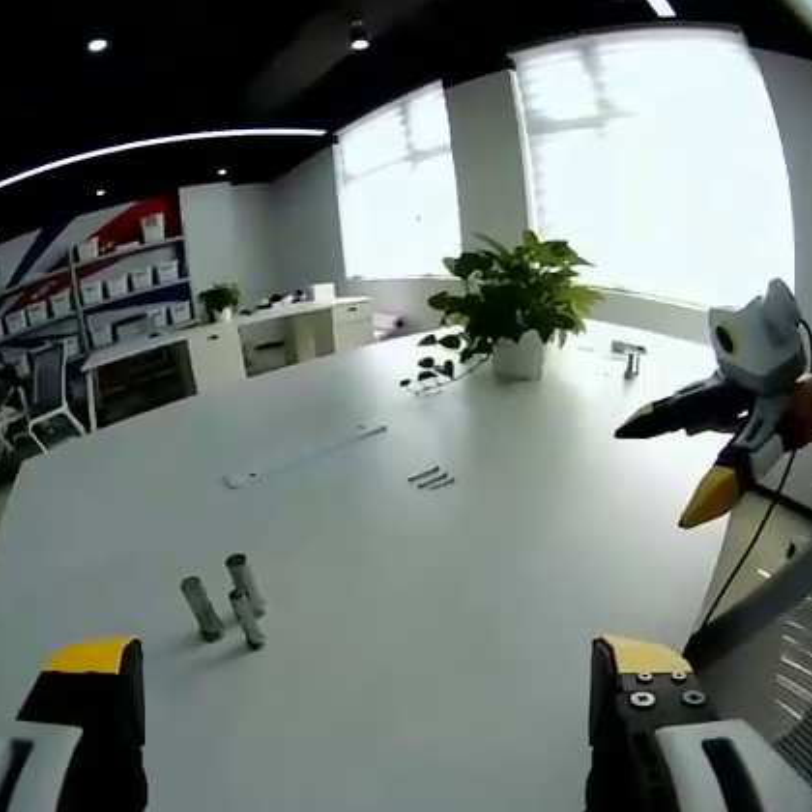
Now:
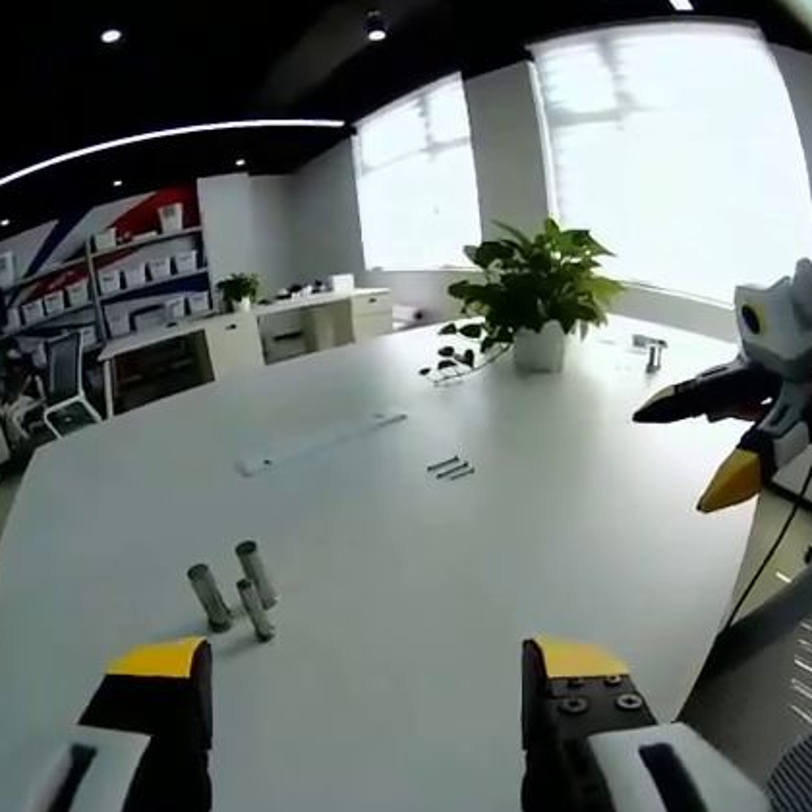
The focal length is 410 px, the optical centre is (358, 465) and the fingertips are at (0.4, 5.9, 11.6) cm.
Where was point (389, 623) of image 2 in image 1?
[375, 630]
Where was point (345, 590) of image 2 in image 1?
[331, 599]
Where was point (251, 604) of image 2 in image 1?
[243, 614]
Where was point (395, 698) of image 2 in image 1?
[383, 702]
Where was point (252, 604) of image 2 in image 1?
[243, 613]
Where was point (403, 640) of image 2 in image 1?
[389, 646]
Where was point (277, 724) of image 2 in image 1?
[269, 727]
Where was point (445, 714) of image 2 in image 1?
[434, 715]
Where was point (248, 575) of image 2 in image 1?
[239, 586]
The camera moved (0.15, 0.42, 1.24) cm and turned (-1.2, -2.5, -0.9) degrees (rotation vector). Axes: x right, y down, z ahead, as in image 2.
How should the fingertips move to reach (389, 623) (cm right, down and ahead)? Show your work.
Same point in image 1: (375, 630)
Lens distortion: small
Corrected for the turn = (375, 630) rotated by (1.2, 2.5, 0.9) degrees = (390, 621)
Disparity in y = 621 - 623 = -2 px, too small to triangulate
Depth ≈ 32.4 cm
Right of the camera ≈ 2.6 cm
Down from the camera ≈ 13.2 cm
From the fingertips = (right, down, depth) - fingertips = (2.6, 13.2, 32.4) - (0.4, 5.9, 11.6) = (2.2, 7.3, 20.8) cm
Is that point where the fingertips would close? no
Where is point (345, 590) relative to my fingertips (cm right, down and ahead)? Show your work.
Same point in image 1: (331, 599)
Lens distortion: small
Corrected for the turn = (331, 599) rotated by (1.2, 2.5, 0.9) degrees = (347, 589)
Disparity in x = 347 - 345 = 2 px, too small to triangulate
Depth ≈ 36.3 cm
Right of the camera ≈ -1.2 cm
Down from the camera ≈ 11.5 cm
From the fingertips = (right, down, depth) - fingertips = (-1.2, 11.5, 36.3) - (0.4, 5.9, 11.6) = (-1.6, 5.6, 24.7) cm
Is that point where the fingertips would close? no
